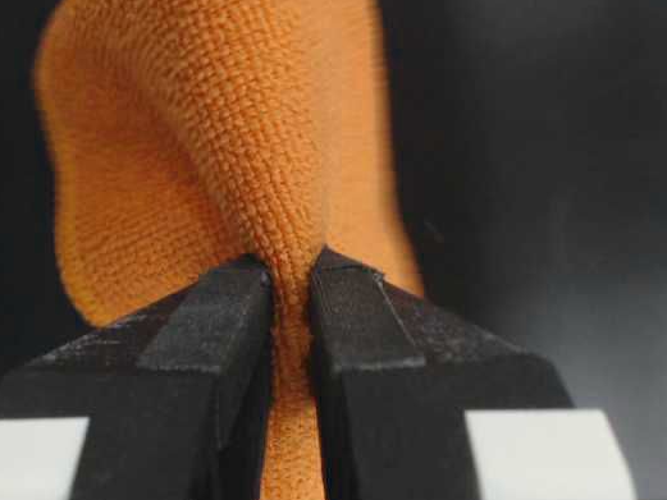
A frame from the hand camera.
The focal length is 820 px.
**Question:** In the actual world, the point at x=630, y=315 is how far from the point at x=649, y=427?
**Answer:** ~37 mm

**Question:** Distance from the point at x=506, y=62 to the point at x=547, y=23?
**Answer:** ~15 mm

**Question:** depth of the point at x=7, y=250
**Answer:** ~238 mm

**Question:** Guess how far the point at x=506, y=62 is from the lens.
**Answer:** ~227 mm

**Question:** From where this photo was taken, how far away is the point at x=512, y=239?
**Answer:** ~238 mm

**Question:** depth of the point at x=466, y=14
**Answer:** ~224 mm

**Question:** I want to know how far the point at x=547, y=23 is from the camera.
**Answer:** ~224 mm

